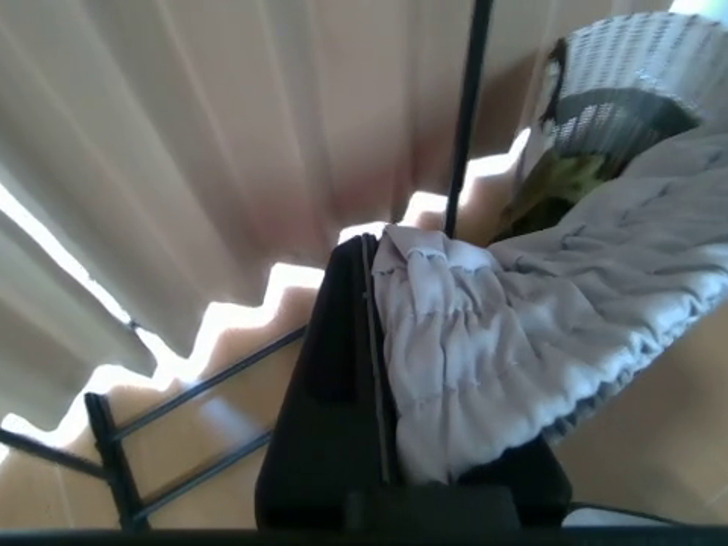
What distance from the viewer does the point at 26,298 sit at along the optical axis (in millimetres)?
753

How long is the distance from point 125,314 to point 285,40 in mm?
542

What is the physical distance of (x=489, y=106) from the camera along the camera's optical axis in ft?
3.41

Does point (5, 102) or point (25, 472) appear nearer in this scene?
point (5, 102)

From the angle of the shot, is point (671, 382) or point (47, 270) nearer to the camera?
point (47, 270)

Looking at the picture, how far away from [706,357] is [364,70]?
2.799ft

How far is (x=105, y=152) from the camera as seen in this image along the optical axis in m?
0.64

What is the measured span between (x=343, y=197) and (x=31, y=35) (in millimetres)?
598

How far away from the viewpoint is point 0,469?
0.95m

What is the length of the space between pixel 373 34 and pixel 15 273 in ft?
2.08

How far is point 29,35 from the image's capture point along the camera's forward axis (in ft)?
1.67

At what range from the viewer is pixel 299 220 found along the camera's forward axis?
3.081ft

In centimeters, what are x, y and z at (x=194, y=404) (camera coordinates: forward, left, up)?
(100.2, 34.9, -26.7)

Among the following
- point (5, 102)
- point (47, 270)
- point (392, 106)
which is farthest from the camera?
point (392, 106)

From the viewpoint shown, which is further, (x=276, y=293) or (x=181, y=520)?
(x=276, y=293)

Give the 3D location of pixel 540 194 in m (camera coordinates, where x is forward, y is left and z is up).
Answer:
(0.651, -0.225, 0.102)

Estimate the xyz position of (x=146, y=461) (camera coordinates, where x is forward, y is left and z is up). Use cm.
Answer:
(94.8, 42.6, -36.7)

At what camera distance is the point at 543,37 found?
97.1cm

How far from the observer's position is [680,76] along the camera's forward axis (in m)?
0.93

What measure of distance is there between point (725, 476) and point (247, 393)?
885 mm

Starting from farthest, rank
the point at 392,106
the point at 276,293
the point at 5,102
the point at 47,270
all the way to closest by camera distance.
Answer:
the point at 276,293, the point at 392,106, the point at 47,270, the point at 5,102

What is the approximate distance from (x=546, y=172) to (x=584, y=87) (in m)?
0.38

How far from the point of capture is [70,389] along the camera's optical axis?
964 mm
